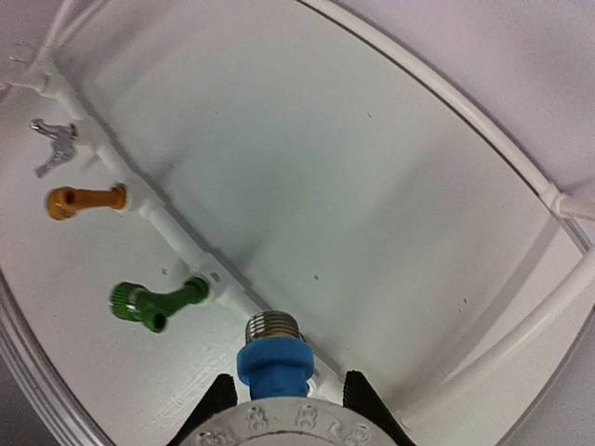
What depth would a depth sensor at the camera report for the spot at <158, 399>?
The spot at <158, 399> is at a depth of 14.2 inches.
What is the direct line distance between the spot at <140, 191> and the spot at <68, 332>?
The spot at <140, 191> and the spot at <68, 332> sit about 9.9 inches from each other.
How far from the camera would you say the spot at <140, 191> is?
In camera coordinates, the spot at <140, 191> has a depth of 14.5 inches.
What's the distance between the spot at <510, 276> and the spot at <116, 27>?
The estimated distance from the spot at <116, 27> to the spot at <510, 276> is 31.0 inches.
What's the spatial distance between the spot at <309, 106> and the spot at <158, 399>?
The real-world distance between the spot at <309, 106> and the spot at <158, 399> is approximately 17.6 inches.
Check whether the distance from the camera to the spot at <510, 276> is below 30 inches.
Yes.
